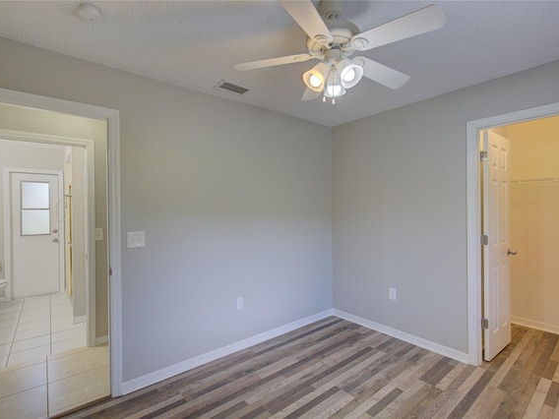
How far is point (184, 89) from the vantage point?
2557 millimetres

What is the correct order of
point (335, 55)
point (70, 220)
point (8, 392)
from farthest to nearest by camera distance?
point (70, 220) → point (8, 392) → point (335, 55)

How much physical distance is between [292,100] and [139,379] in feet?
9.07

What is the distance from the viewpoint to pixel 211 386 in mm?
2314

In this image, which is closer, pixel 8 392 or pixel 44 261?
pixel 8 392

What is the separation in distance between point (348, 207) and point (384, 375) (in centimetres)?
185

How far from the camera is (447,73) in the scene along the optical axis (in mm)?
2210

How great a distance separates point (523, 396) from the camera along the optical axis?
6.65 ft

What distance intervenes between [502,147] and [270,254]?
2560 millimetres

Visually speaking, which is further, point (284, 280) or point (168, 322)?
point (284, 280)

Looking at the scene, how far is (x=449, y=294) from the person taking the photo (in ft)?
8.63

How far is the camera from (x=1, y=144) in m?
4.68

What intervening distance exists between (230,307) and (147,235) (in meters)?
1.07

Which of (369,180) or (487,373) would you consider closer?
(487,373)

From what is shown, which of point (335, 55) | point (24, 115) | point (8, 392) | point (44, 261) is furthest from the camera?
point (44, 261)

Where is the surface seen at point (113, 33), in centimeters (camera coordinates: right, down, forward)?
(-101, -107, 180)

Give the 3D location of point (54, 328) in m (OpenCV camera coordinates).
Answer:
(-2.67, 1.41, 3.54)

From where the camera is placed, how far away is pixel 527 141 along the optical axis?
3.22 m

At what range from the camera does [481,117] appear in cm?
238

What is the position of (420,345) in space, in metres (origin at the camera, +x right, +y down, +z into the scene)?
(1.43, 1.37, 2.83)

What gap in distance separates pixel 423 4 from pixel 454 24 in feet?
0.99

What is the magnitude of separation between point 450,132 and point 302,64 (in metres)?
1.54

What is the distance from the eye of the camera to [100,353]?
2.90m
